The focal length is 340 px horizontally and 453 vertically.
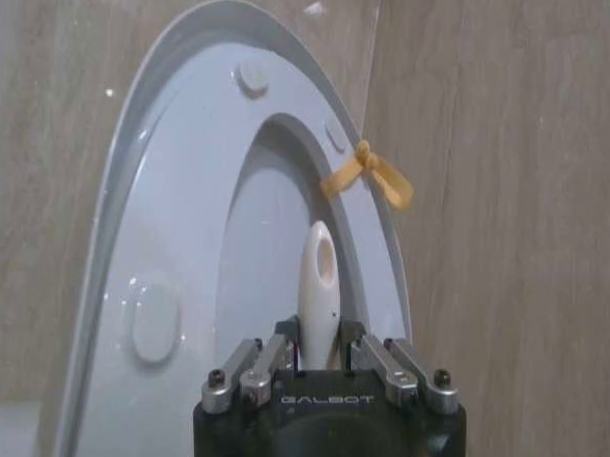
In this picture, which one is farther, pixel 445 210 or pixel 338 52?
pixel 338 52

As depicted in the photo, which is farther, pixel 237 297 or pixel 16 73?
pixel 16 73

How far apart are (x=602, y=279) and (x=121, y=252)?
0.693 metres

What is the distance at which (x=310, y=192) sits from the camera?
430 mm

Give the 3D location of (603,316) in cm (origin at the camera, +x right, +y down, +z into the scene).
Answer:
(48.1, 10.7, 53.7)

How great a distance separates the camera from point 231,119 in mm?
331

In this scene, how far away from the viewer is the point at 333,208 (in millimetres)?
423

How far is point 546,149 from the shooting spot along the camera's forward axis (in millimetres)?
638

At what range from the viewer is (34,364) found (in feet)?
1.489

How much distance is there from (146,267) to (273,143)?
8.01 inches

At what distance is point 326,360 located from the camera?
0.182 metres

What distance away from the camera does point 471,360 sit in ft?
2.171

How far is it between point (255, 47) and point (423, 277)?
0.543 meters

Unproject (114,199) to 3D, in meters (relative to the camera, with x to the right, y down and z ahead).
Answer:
(-0.135, -0.015, 0.237)

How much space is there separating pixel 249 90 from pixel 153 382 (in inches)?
8.97

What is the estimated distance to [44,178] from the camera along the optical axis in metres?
0.461

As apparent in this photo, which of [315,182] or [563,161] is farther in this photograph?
[563,161]
